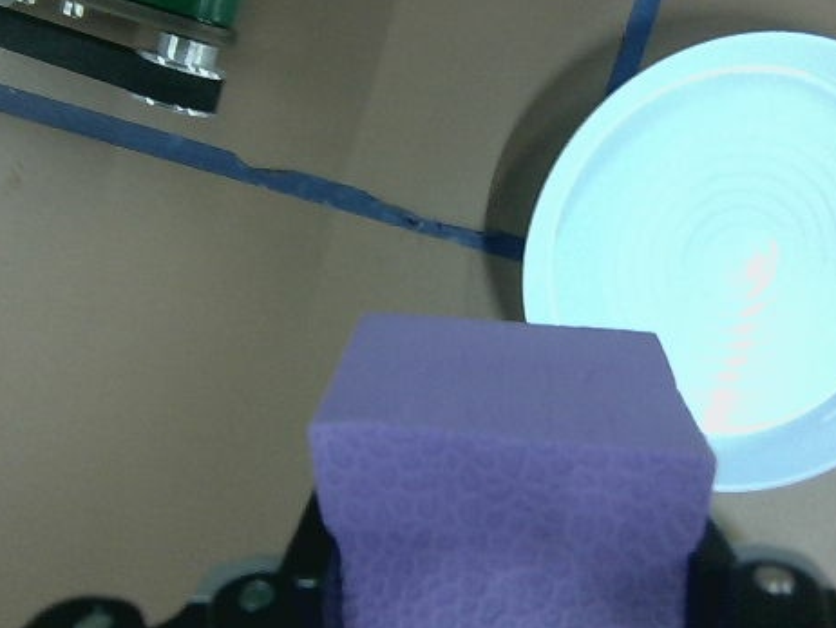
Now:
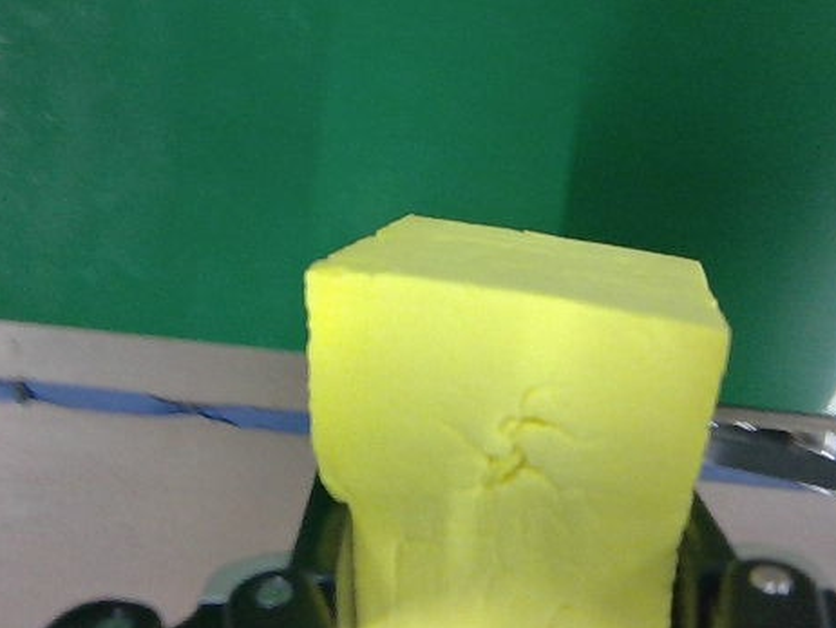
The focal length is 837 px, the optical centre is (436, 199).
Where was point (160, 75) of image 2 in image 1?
out of view
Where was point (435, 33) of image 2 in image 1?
out of view
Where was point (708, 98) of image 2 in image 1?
out of view
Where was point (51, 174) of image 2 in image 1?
out of view
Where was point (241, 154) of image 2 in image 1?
out of view
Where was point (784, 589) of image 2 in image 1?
on the gripper
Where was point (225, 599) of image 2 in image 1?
on the gripper
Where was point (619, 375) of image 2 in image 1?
out of view
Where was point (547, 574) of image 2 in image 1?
out of view
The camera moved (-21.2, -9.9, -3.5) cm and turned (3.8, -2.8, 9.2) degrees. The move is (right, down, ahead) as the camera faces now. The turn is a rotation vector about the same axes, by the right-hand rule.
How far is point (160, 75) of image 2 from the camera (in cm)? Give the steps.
Same point in image 1: out of view, so can't triangulate
Depth ≈ 25.9 cm
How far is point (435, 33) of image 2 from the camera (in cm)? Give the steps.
Same point in image 1: out of view, so can't triangulate
Depth ≈ 26.2 cm
